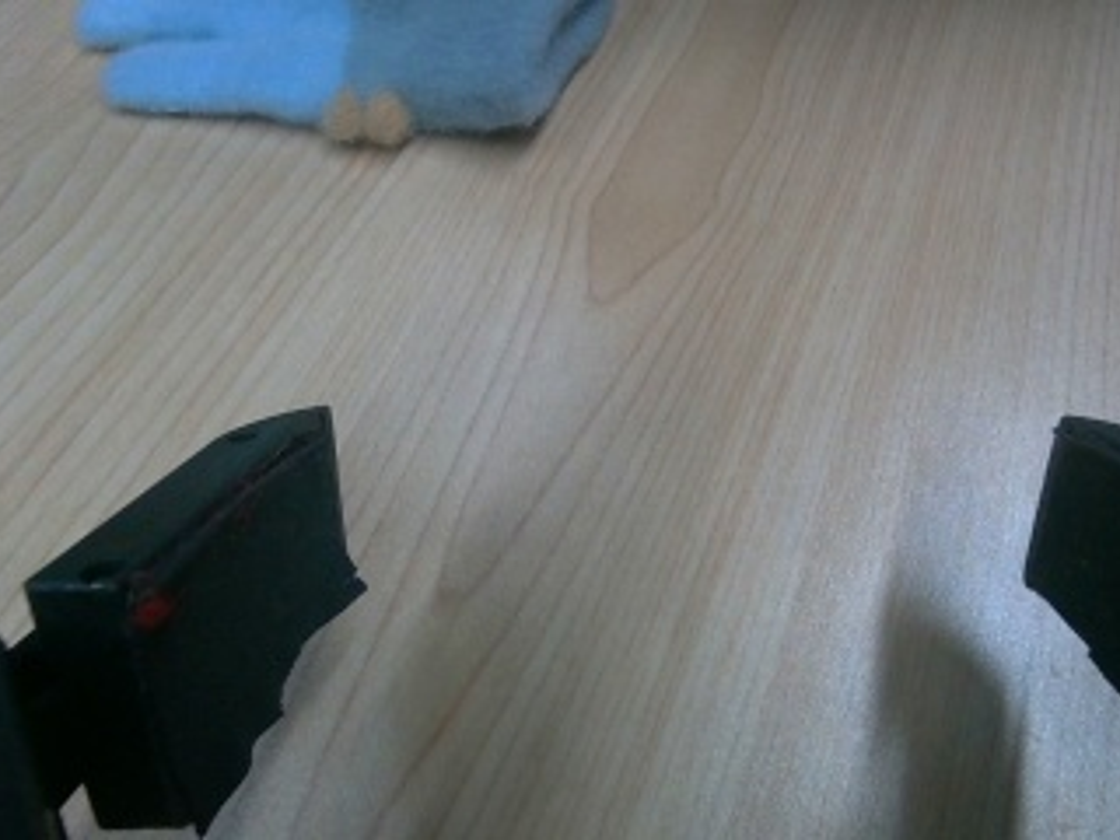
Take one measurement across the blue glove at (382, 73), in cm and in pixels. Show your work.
Physical size ≈ 10.7 cm
Edges: (103, 73), (575, 73)
Size in the image = 575 - 103 = 472 px
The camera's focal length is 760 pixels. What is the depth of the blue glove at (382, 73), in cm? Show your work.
Distance from the camera = focal length * physical size / size in the image = 760 * 10.7 / 472 = 17.2 cm
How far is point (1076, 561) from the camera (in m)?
0.08
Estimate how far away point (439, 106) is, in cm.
15.4
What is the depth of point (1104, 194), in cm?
14.9
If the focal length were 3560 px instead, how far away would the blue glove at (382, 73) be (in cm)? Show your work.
Distance from the camera = focal length * physical size / size in the image = 3560 * 10.7 / 472 = 80.7 cm
